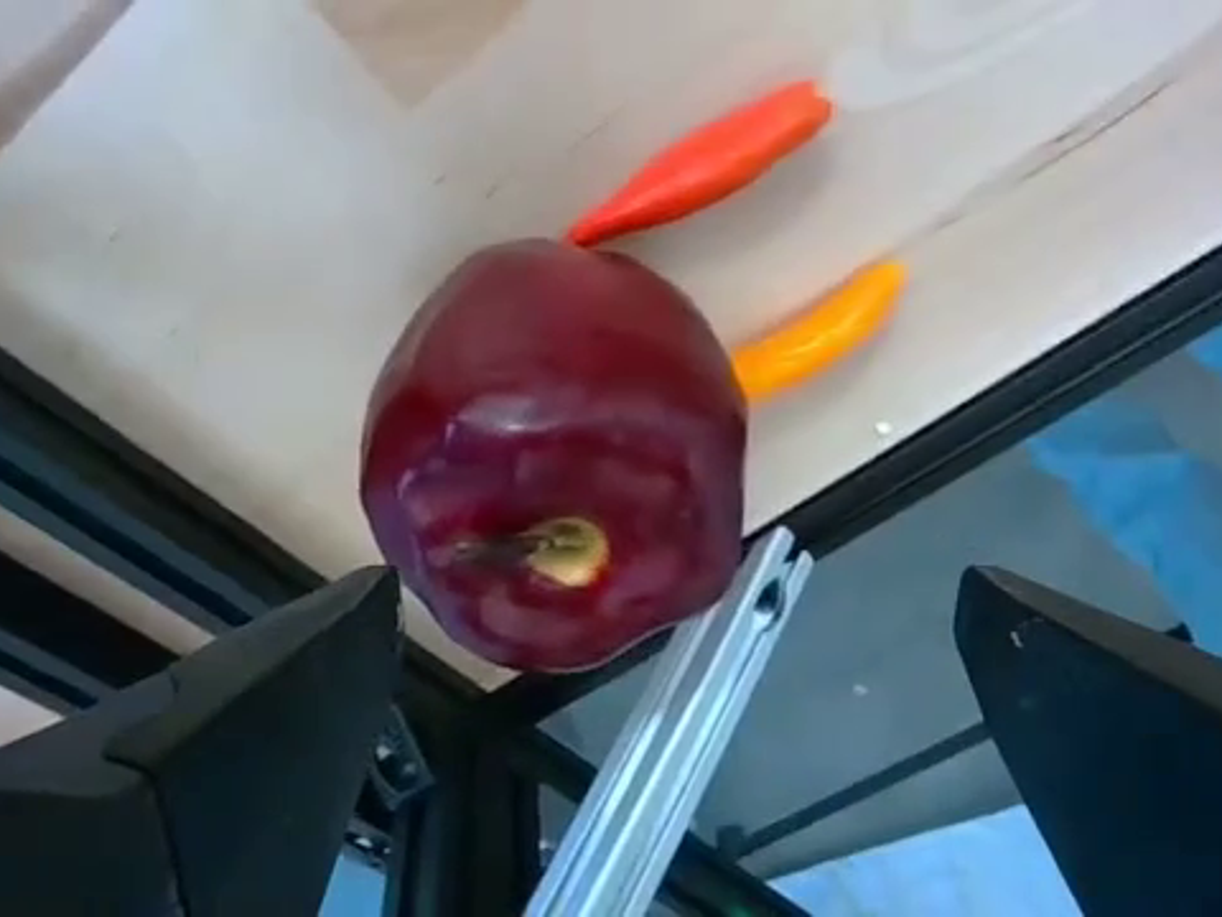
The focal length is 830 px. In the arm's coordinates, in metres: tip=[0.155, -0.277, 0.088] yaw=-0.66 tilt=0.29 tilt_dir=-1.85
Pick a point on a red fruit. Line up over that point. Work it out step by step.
Red fruit: pixel (553, 419)
Going straight down, the gripper lands at: (658, 488)
Offset right in the picture ≈ -0.016 m
Offset up in the picture ≈ 0.011 m
Picture right, in the arm's axes = (cos(yaw), sin(yaw)) = (cos(-0.66), sin(-0.66)) = (0.790, -0.613)
Picture up, in the arm's axes = (-sin(yaw), cos(yaw)) = (0.613, 0.790)
Move = offset right · picture right + offset up · picture up = -0.016 · (0.790, -0.613) + 0.011 · (0.613, 0.790) = (-0.006, 0.018) m
New position = tip + move = (0.155, -0.277) + (-0.006, 0.018) = (0.149, -0.259) m
Distance to move = √((-0.006)² + 0.018²) = 0.019 m
Already lined up (within 0.02 m)? 0.019 < 0.02, so yes
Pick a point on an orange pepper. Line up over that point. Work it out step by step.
Orange pepper: pixel (729, 151)
Going straight down, the gripper lands at: (658, 488)
Offset right in the picture ≈ 0.025 m
Offset up in the picture ≈ 0.033 m
Picture right, in the arm's axes = (cos(yaw), sin(yaw)) = (cos(-0.66), sin(-0.66)) = (0.790, -0.613)
Picture up, in the arm's axes = (-sin(yaw), cos(yaw)) = (0.613, 0.790)
Move = offset right · picture right + offset up · picture up = 0.025 · (0.790, -0.613) + 0.033 · (0.613, 0.790) = (0.040, 0.011) m
New position = tip + move = (0.155, -0.277) + (0.040, 0.011) = (0.195, -0.266) m
Distance to move = √(0.040² + 0.011²) = 0.041 m
Already lined up (within 0.02 m)? 0.041 ≥ 0.02, so no
